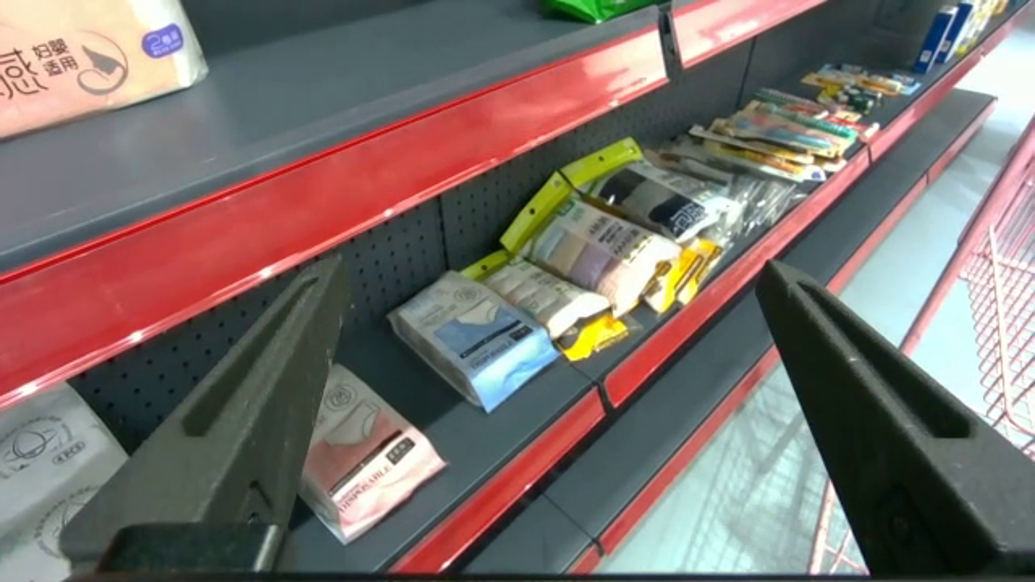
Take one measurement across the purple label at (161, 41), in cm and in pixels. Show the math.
Actual size ≈ 2.0 cm
Edges: (143, 49), (182, 34)
Size in the image = √((182 − 143)² + (49 − 34)²) = 42 px
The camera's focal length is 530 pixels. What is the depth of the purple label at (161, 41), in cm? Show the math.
Depth = focal length × actual size ÷ size in the image = 530 × 2.0 ÷ 42 = 25.2 cm
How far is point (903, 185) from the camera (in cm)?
160.3
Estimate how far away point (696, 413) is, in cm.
101.7
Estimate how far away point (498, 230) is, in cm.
83.1
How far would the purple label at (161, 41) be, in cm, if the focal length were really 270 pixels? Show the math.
Depth = focal length × actual size ÷ size in the image = 270 × 2.0 ÷ 42 = 12.9 cm
